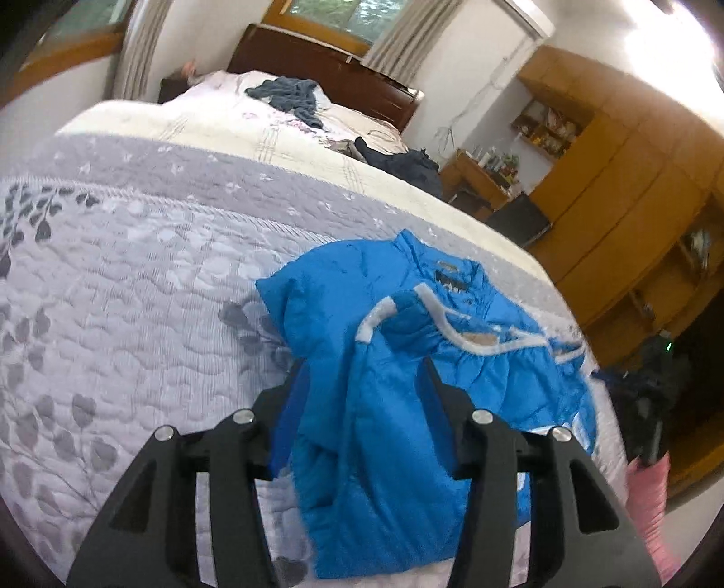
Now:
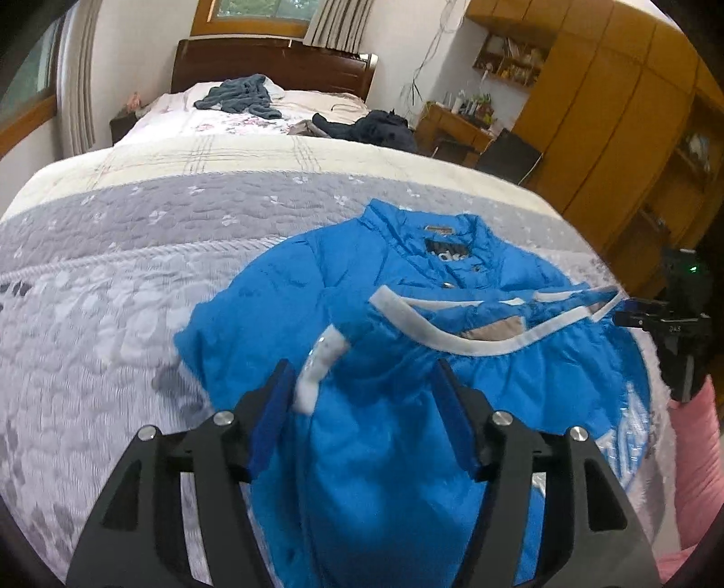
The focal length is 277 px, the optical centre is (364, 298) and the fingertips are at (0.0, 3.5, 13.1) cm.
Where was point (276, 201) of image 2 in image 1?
[329, 209]
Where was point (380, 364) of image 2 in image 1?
[409, 328]
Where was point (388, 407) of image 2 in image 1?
[406, 358]
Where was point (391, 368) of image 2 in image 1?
[413, 333]
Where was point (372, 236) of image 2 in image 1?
[400, 256]
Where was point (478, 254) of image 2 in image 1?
[472, 292]
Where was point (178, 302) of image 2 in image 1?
[250, 260]
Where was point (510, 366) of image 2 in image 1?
[484, 363]
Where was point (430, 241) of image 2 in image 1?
[439, 272]
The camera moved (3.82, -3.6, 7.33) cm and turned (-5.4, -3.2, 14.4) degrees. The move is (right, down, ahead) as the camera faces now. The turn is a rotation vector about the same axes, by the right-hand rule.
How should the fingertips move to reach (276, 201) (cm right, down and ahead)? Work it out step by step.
Same point in image 1: (329, 209)
Lens distortion: too large to triangulate
Depth ≈ 29.5 cm
Right of the camera ≈ -10.2 cm
Down from the camera ≈ -11.2 cm
Offset = (right, down, depth) - fingertips = (-10.2, -11.2, 29.5) - (0.0, 3.5, 13.1) = (-10.2, -14.7, 16.4) cm
Would the fingertips close on that exact spot? no
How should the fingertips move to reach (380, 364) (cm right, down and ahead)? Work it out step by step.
Same point in image 1: (409, 328)
Lens distortion: small
Without the rotation = (409, 328) rotated by (5.4, 3.2, -14.4) degrees = (428, 288)
Disparity in y = 288 - 364 = -76 px
Pixels from centre = 288 - 298 = -10 px
Depth = (focal length × move down - pixels from centre × move ahead) / disparity = (277 × (-3.6) - (-10) × 7.33) / (-76) = (-997.2 - (-73.3)) / (-76) = -923.9 / (-76) = 12.2 cm
Right of the camera = (x - centre x) × depth / focal length = (380 - 364) × 12.2 / 277 = 0.7 cm
Down from the camera = (y - centre y) × depth / focal length = (364 - 298) × 12.2 / 277 = 2.9 cm
Offset = (right, down, depth) - fingertips = (0.7, 2.9, 12.2) - (0.0, 3.5, 13.1) = (0.7, -0.6, -0.9) cm
Would the fingertips close on that exact spot? yes
